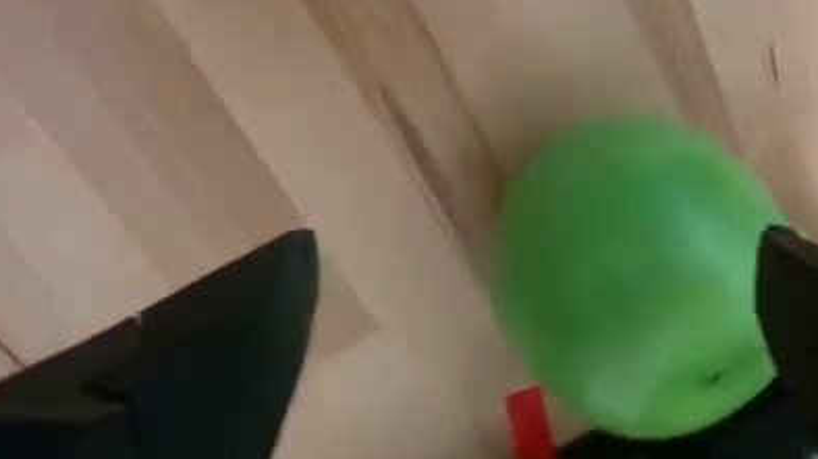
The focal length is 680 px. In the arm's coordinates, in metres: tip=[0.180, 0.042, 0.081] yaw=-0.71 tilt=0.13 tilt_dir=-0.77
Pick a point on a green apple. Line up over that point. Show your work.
Green apple: at (584, 217)
Spot straight below the gripper: (480, 106)
Offset right in the picture ≈ 0.021 m
Offset up in the picture ≈ -0.016 m
Picture right, in the arm's axes = (cos(yaw), sin(yaw)) = (cos(-0.71), sin(-0.71)) = (0.758, -0.652)
Picture up, in the arm's axes = (-sin(yaw), cos(yaw)) = (0.652, 0.758)
Move = offset right * picture right + offset up * picture up = 0.021 * (0.758, -0.652) + (-0.016) * (0.652, 0.758) = (0.005, -0.026) m
Goal = tip + move = (0.180, 0.042) + (0.005, -0.026) = (0.185, 0.016) m
Distance to move = sqrt(0.005^2 + (-0.026)^2) = 0.026 m
Lined up before moving (within 0.02 m)? 0.026 >= 0.02, so no
